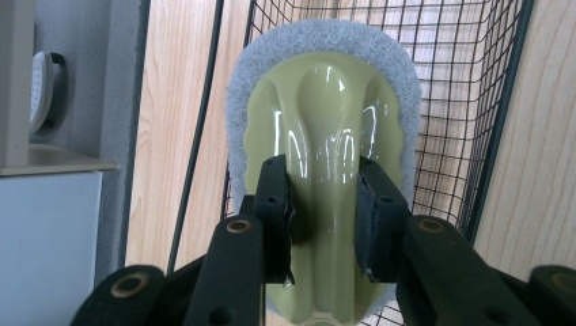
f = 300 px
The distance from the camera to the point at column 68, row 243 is 117.8 cm.
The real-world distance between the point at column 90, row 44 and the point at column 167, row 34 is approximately 134.6 cm.
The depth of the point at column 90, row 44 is 134.8 cm.
